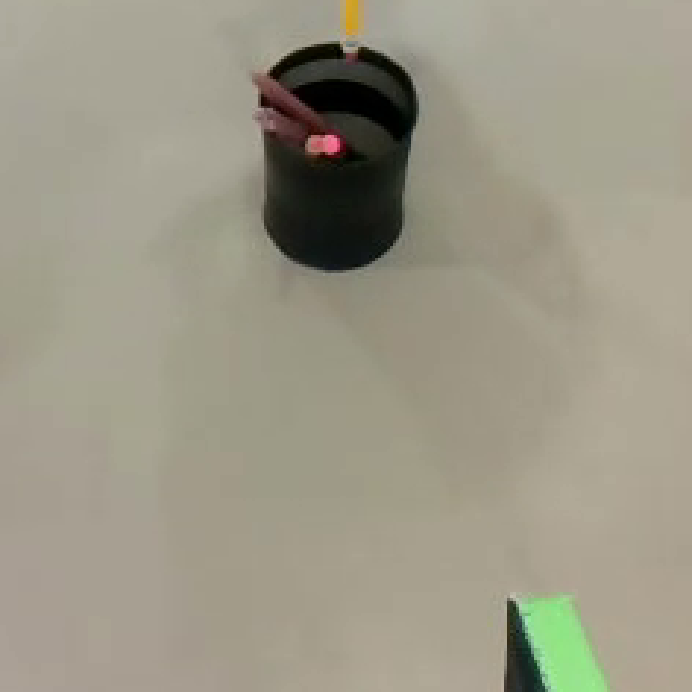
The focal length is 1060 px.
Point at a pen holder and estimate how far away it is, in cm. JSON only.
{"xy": [332, 209], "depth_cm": 55.0}
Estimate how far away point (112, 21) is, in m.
0.70
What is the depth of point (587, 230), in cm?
60.0
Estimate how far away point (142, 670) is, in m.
0.50
